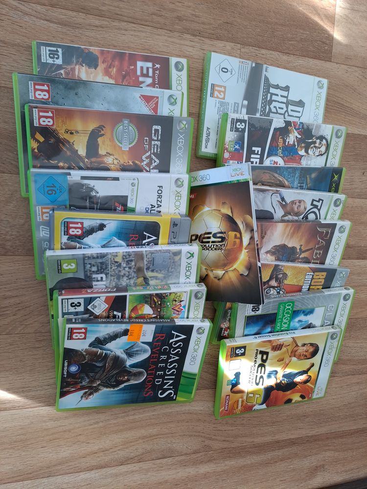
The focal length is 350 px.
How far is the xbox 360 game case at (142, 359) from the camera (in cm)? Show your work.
Opposite edges: (59, 364), (203, 364)
True span ≈ 19.2 cm
Apparent span = 203 − 59 = 144 px
Distance from the camera = focal length × true span / apparent span = 350 × 19.2 / 144 = 46.7 cm
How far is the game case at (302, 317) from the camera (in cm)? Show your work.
Opposite edges: (232, 304), (345, 329)
True span ≈ 17.5 cm
Apparent span = √((345 − 232)² + (329 − 304)²) = 116 px
Distance from the camera = focal length × true span / apparent span = 350 × 17.5 / 116 = 52.8 cm
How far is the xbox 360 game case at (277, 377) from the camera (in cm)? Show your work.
Opposite edges: (216, 378), (333, 361)
True span ≈ 18.1 cm
Apparent span = √((333 − 216)² + (378 − 361)²) = 118 px
Distance from the camera = focal length × true span / apparent span = 350 × 18.1 / 118 = 53.7 cm
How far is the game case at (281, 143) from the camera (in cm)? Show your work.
Opposite edges: (218, 139), (343, 150)
True span ≈ 18.0 cm
Apparent span = √((343 − 218)² + (150 − 139)²) = 125 px
Distance from the camera = focal length × true span / apparent span = 350 × 18.0 / 125 = 50.4 cm
